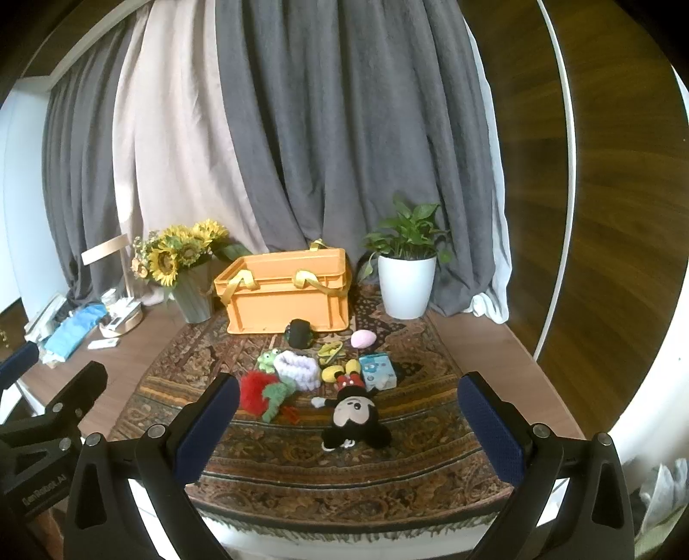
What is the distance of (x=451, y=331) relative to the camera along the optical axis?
1.915 ft

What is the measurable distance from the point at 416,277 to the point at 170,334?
0.654 metres

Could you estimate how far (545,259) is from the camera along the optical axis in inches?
16.17

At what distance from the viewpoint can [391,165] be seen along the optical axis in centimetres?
58.7

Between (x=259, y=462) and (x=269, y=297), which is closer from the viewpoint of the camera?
(x=259, y=462)

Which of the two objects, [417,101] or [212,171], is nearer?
[417,101]

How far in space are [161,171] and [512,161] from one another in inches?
36.97

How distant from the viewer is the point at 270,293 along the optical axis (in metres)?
0.560

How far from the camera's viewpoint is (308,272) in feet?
1.721

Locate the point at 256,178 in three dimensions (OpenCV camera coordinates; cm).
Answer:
(-24.6, -31.3, 62.8)

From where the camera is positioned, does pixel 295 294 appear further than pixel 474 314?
No

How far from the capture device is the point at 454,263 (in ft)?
1.968

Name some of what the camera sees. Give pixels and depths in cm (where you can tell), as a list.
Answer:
- orange crate (286, 297): 56.5 cm
- patterned rug (301, 452): 32.9 cm
- mouse plush (355, 415): 32.8 cm
- wooden wall (624, 215)

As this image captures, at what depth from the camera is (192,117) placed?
1.692 ft

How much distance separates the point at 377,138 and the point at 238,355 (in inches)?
24.13

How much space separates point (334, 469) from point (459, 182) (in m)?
0.575

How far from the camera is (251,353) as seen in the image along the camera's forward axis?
0.539 meters

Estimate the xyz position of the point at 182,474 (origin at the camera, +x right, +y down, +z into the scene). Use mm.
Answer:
(-49, 52, 53)
